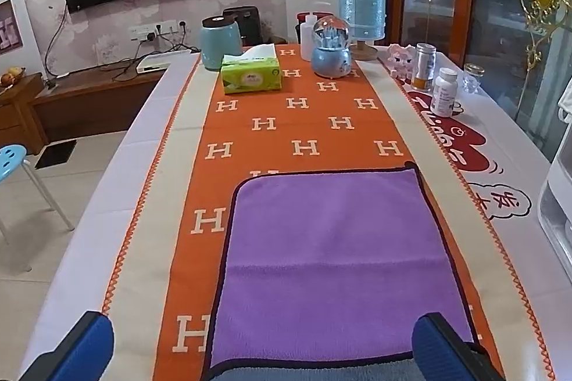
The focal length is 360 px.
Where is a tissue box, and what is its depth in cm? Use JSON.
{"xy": [246, 73], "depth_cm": 76.3}
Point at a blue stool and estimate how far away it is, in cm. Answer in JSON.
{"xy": [7, 160], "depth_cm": 126.9}
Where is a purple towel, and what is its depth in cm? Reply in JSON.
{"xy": [333, 265], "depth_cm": 42.4}
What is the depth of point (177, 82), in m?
0.890
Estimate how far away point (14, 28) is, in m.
1.936
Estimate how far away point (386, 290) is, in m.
0.391
